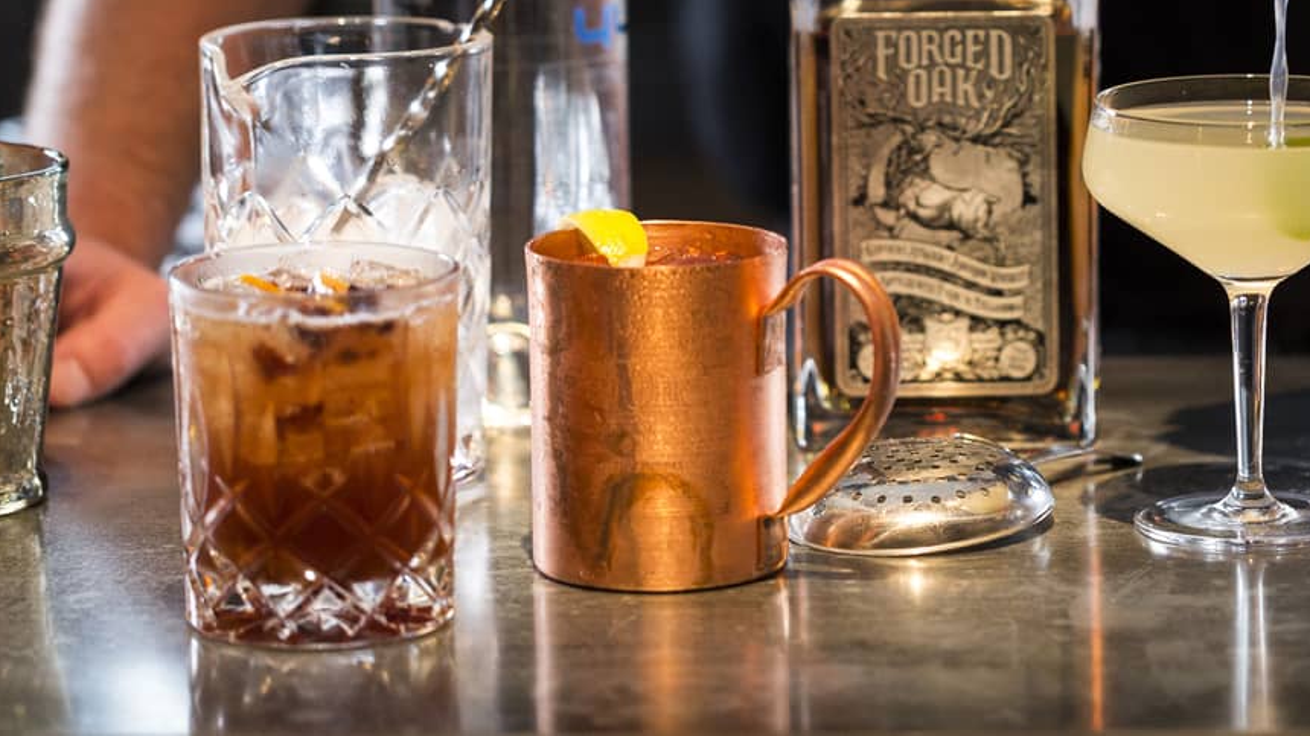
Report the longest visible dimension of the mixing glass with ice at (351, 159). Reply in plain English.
0.16 meters, roughly.

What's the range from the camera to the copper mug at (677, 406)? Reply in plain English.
Roughly 1.37 meters from the viewpoint.

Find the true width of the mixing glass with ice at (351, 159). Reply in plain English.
I'd put it at 0.11 meters.

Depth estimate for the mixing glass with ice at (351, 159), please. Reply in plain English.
Approximately 1.48 meters.

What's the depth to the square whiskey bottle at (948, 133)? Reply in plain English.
Roughly 1.52 meters.

